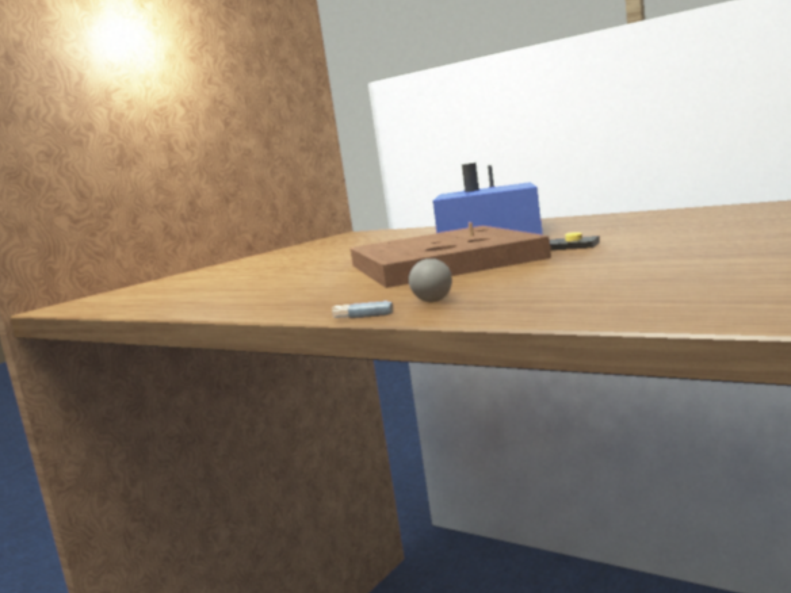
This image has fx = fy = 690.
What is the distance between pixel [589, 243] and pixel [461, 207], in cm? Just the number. 23.4
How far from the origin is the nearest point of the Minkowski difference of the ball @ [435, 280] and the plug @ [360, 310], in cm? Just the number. 2.5
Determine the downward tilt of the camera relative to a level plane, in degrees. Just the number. 11
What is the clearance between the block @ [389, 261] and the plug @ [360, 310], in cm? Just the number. 12.1
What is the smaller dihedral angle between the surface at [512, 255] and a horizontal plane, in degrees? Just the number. 90
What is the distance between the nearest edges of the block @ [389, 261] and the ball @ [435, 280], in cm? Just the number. 9.3
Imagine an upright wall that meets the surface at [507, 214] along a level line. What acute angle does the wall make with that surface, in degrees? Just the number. 0
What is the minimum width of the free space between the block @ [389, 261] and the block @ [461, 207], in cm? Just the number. 0.8
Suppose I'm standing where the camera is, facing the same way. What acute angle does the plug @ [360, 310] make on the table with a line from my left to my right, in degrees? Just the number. 14
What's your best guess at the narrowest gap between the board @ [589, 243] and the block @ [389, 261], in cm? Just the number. 1.6
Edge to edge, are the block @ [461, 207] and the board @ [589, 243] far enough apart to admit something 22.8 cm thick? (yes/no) no
